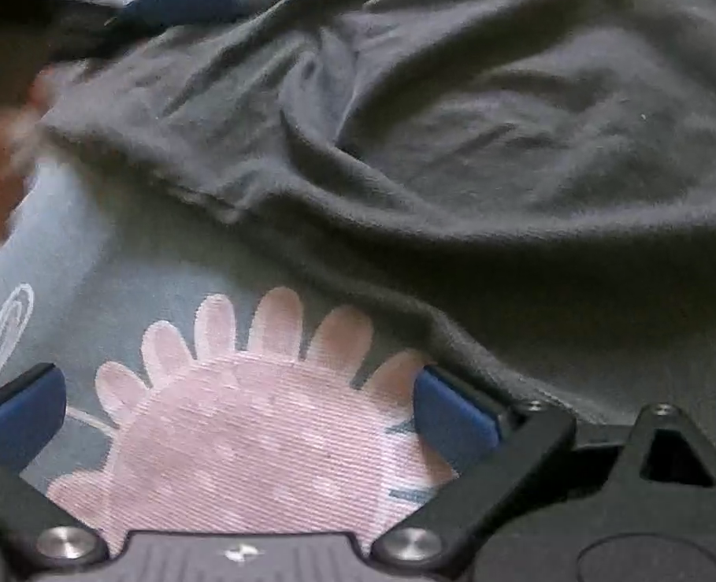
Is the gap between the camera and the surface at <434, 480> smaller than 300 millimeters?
yes

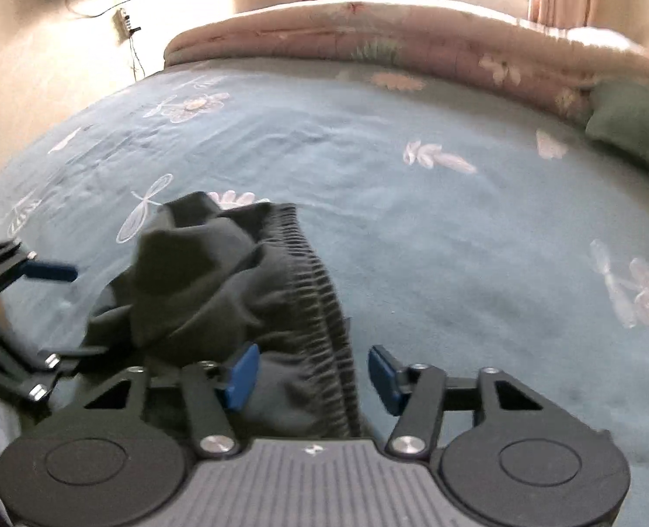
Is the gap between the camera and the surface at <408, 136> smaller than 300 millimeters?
no

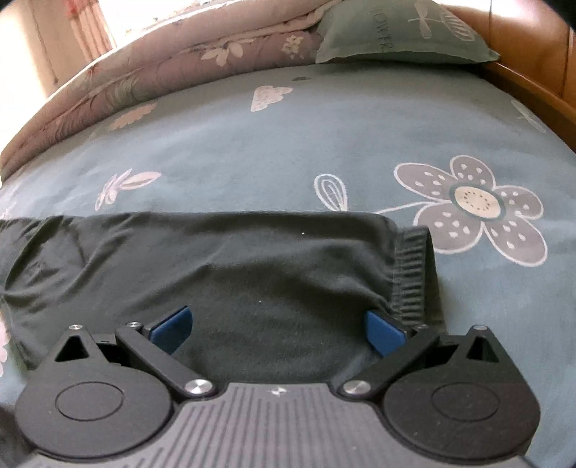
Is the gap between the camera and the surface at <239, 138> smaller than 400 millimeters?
yes

